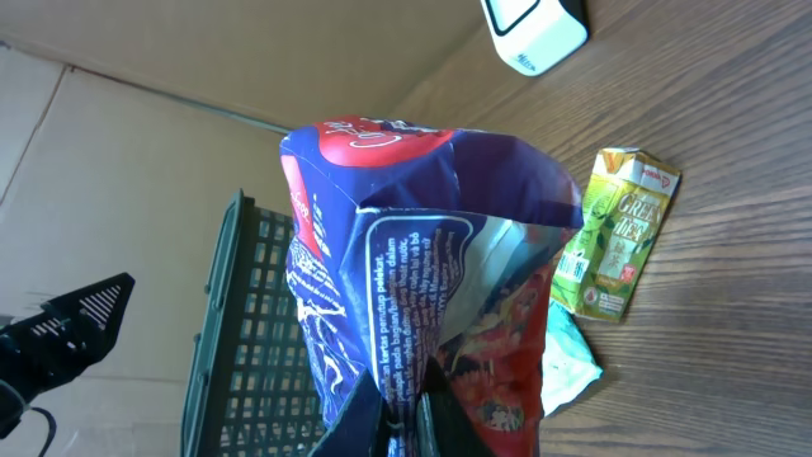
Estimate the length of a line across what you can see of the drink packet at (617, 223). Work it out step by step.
Actual size ≈ 13.2 cm
Endpoints: (584, 315), (643, 153)
Size in pixels = sqrt((643 - 584)^2 + (315 - 153)^2) = 172 px
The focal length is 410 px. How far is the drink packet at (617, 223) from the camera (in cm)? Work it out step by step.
Distance from the camera = focal length * actual size / size in pixels = 410 * 13.2 / 172 = 31.5 cm
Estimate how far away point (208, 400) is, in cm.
54.5
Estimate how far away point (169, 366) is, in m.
0.901
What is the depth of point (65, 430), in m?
0.793
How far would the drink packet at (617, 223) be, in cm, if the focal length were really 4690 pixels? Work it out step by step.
Distance from the camera = focal length * actual size / size in pixels = 4690 * 13.2 / 172 = 359.9 cm
